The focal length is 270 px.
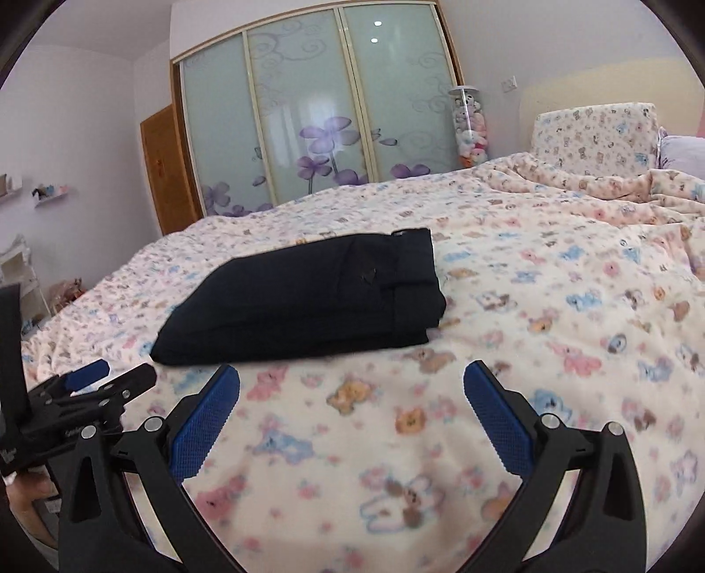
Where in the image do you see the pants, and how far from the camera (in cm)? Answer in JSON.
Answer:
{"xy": [304, 295], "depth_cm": 29.1}

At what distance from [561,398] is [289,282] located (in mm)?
304

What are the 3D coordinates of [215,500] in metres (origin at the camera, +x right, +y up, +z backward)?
(-0.084, -0.131, -0.112)

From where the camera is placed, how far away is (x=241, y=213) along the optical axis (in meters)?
2.31

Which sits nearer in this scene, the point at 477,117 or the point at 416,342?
the point at 416,342

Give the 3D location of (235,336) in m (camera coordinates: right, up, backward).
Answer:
(-0.120, -0.050, -0.258)

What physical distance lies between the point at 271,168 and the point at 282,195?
0.26 m

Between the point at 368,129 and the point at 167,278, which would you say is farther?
the point at 368,129

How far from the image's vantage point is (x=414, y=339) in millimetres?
246

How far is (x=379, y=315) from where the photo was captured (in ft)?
0.82

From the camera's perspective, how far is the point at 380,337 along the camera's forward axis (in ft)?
0.81

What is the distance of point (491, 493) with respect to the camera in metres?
0.10

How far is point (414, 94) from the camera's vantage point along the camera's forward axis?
1.84 m

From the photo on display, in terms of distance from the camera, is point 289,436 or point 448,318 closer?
point 289,436

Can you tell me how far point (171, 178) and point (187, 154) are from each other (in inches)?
33.60

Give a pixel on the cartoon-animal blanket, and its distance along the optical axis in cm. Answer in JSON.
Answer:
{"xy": [529, 309], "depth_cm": 23.6}

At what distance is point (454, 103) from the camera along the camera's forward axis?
5.550ft

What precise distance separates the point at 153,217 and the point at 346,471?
3.90 meters

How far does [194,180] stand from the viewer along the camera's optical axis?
84.32 inches
